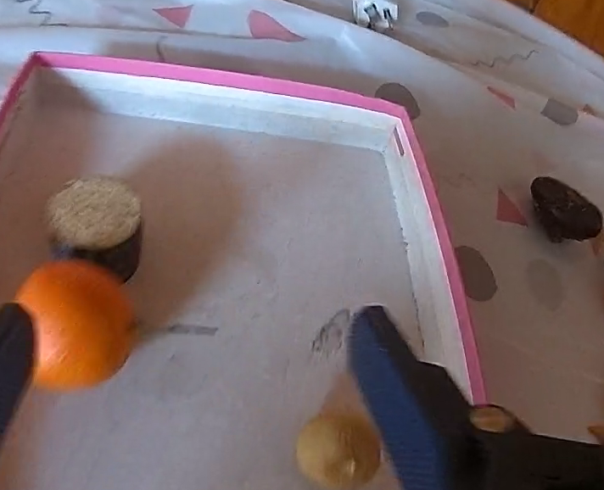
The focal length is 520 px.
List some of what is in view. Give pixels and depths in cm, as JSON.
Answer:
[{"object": "small yellowish fruit", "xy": [337, 451], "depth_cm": 15.5}, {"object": "orange", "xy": [75, 325], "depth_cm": 13.8}, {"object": "pink-rimmed tray", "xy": [436, 224], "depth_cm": 21.6}]

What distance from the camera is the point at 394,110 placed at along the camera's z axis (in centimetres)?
25.1

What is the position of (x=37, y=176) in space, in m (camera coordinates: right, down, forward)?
(-0.112, -0.027, 0.200)

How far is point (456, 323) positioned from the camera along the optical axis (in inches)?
7.49

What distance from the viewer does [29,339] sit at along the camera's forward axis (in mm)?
93

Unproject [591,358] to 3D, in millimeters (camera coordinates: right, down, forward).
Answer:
(159, 65, 247)

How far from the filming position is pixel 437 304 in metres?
0.206

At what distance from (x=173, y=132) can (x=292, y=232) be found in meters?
0.075

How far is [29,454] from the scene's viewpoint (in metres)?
0.141

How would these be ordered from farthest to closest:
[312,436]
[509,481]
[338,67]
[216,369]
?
[338,67] → [216,369] → [312,436] → [509,481]

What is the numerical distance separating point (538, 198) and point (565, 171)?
7.6 cm

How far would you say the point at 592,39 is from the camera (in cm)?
42.6

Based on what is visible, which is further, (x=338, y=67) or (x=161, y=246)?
(x=338, y=67)

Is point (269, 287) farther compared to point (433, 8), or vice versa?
point (433, 8)

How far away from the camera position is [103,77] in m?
0.222

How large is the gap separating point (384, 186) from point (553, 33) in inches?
11.75

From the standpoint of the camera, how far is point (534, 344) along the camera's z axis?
0.777 feet

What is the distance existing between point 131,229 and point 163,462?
0.080m
